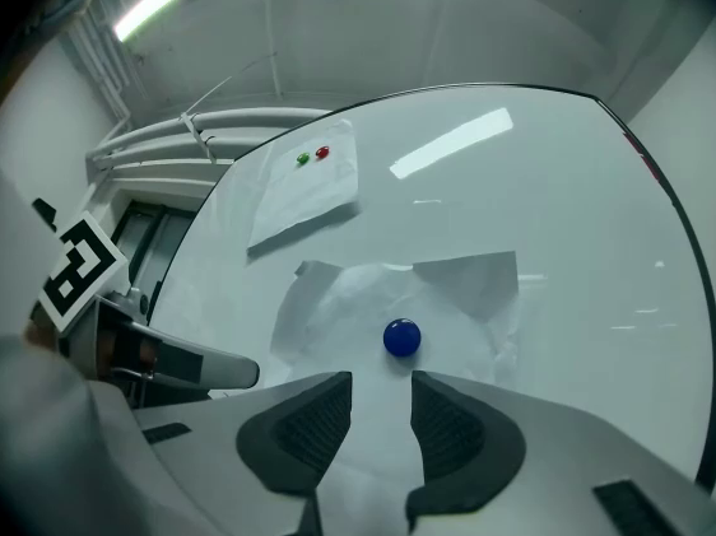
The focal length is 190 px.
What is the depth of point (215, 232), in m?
0.367
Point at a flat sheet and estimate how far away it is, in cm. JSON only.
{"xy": [347, 298], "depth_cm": 17.6}
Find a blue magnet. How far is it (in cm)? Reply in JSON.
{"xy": [401, 338], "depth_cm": 14.0}
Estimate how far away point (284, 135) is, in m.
0.491
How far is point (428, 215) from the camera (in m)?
0.189
